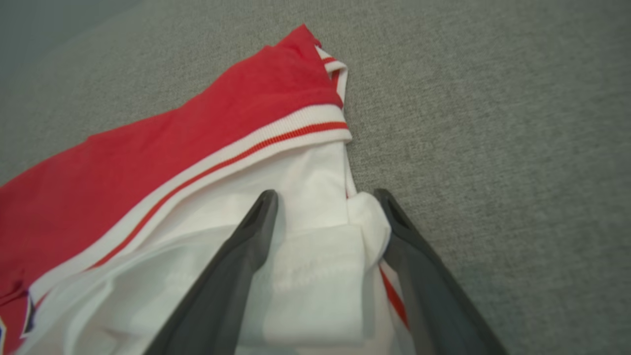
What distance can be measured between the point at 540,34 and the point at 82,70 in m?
0.32

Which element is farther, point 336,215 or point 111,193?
point 111,193

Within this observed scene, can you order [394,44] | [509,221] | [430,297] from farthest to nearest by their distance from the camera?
[394,44] → [509,221] → [430,297]

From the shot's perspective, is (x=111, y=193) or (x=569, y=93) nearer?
(x=569, y=93)

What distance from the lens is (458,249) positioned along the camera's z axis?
0.278 feet

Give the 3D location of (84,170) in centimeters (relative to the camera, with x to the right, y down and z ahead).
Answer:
(-14.1, -0.3, 14.3)

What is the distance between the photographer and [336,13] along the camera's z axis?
139 millimetres

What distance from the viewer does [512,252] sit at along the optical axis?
0.265ft

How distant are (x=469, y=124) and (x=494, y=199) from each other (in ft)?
0.10

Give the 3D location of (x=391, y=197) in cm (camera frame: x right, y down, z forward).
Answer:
(2.8, 0.8, 9.0)

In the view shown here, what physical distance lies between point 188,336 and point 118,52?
23.3 centimetres

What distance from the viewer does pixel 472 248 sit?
0.275 feet

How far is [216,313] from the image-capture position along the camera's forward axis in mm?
62

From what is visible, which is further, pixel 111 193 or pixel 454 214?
pixel 111 193

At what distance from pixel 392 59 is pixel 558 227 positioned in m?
0.10

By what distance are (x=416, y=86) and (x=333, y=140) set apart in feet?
0.15

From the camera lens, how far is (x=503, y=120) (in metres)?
0.10

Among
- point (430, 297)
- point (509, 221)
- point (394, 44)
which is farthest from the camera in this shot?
point (394, 44)

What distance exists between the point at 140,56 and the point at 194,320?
0.20 metres

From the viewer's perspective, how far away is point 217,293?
2.55 inches

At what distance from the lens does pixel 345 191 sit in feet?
0.32

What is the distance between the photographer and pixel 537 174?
8.6 centimetres

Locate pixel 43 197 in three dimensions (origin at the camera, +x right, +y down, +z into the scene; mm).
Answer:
(-173, 15, 147)
